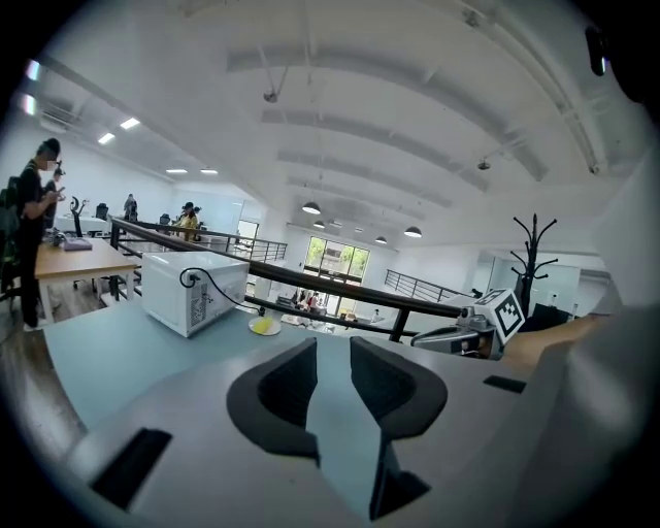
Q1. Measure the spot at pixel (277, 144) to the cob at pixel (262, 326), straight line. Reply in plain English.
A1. Straight-line distance, the spot at pixel (277, 144) to the cob at pixel (262, 326): 14.3 ft.

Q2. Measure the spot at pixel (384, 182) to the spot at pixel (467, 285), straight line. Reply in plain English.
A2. Straight-line distance, the spot at pixel (384, 182) to the spot at pixel (467, 285): 12.3 ft.

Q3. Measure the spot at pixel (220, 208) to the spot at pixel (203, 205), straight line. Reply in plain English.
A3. Straight-line distance, the spot at pixel (220, 208) to the spot at pixel (203, 205): 2.6 ft.

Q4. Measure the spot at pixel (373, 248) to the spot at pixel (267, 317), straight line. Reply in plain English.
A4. Straight-line distance, the spot at pixel (373, 248) to the spot at pixel (267, 317): 22.3 ft.

